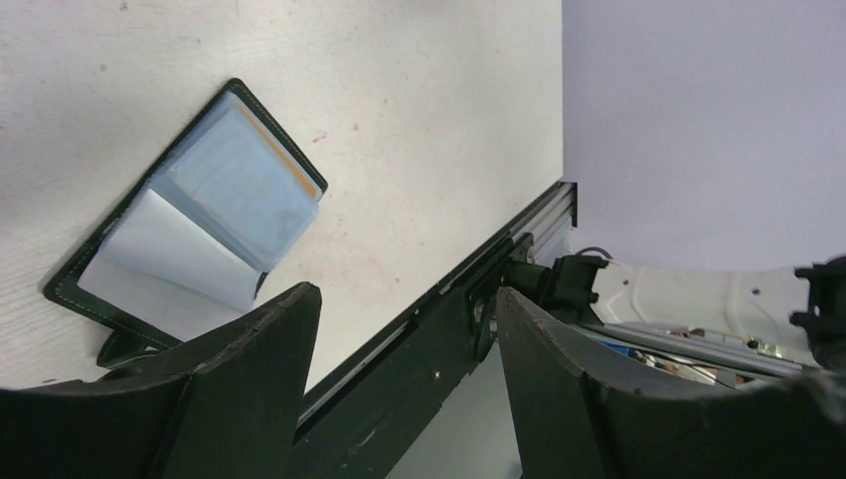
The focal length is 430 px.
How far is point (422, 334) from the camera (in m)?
0.49
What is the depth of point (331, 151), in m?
0.34
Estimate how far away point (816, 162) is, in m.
0.59
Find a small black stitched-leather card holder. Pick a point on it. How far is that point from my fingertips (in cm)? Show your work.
Where the fingertips would meet: at (405, 294), depth ~ 14.9 cm
Small black stitched-leather card holder: at (169, 266), depth ~ 25.2 cm
Forward = object depth - fingertip depth = 25.2 - 14.9 = 10.3 cm
Right of the fingertips ~ -14.3 cm
Down from the fingertips ~ -0.4 cm
Distance = sqrt(forward**2 + right**2 + down**2) = sqrt(10.3**2 + (-14.3)**2 + (-0.4)**2) = 17.6 cm
